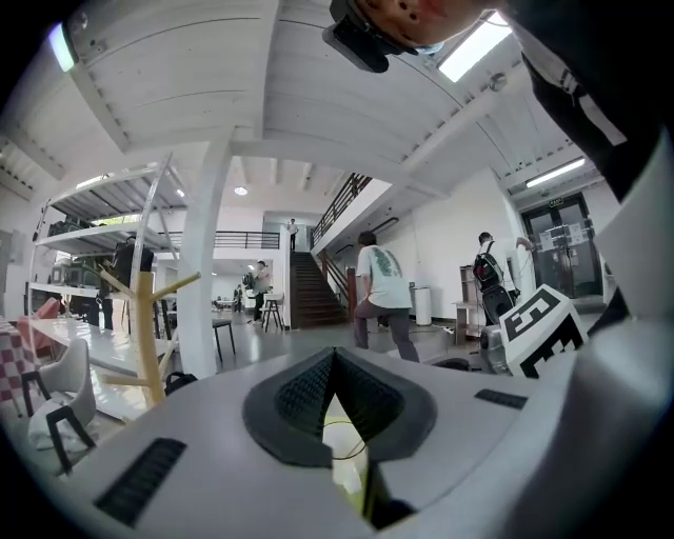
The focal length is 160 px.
Question: Compute the depth of the spot at (282, 314) in camera coordinates.
Answer: 3.31m

Question: Tell me the distance from the viewpoint to the spot at (206, 170).
Answer: 1.10m

Question: How far is the spot at (442, 198) from me, looking through this camera?
Answer: 2.56m

Question: Need the camera-distance difference: the spot at (233, 200) minus the spot at (433, 248).
Answer: 1.69m

Question: distance from the spot at (206, 170) to the spot at (282, 314)?
Answer: 2.92m

